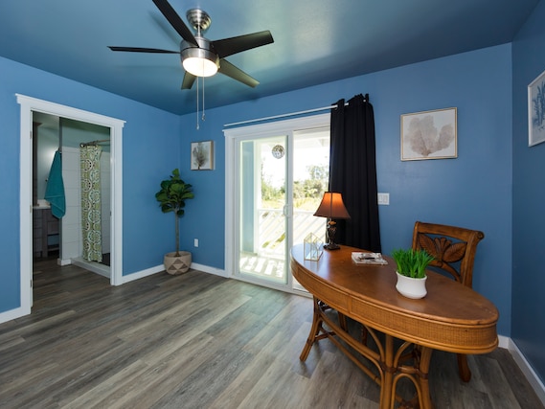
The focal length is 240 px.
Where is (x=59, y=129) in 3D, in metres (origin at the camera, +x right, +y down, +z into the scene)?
(-3.80, -1.33, 4.13)

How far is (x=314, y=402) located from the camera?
59.9 inches

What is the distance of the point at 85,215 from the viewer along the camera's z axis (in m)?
4.08

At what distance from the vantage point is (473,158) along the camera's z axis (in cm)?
226

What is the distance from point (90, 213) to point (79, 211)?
0.57 metres

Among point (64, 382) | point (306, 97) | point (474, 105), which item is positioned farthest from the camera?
point (306, 97)

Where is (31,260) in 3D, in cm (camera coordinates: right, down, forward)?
(-258, 59, 246)

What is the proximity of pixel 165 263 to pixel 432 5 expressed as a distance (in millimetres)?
4097

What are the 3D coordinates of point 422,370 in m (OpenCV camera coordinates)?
(0.76, 0.85, 1.29)

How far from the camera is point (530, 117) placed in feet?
5.93

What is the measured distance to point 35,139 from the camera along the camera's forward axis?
4364 mm

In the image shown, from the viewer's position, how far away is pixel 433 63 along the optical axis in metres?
2.39

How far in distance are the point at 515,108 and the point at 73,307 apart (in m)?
4.63

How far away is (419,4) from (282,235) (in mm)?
2612

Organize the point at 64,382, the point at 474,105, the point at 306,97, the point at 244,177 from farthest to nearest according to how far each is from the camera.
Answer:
the point at 244,177 → the point at 306,97 → the point at 474,105 → the point at 64,382

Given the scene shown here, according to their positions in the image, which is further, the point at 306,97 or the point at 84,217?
the point at 84,217

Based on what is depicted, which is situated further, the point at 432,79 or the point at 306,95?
the point at 306,95

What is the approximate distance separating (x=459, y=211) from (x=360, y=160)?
980 mm

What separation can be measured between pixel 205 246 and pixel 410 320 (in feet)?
10.7

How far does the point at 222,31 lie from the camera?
191 cm

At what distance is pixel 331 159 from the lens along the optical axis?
275cm

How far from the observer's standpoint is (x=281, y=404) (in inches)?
59.1

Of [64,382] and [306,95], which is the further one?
[306,95]
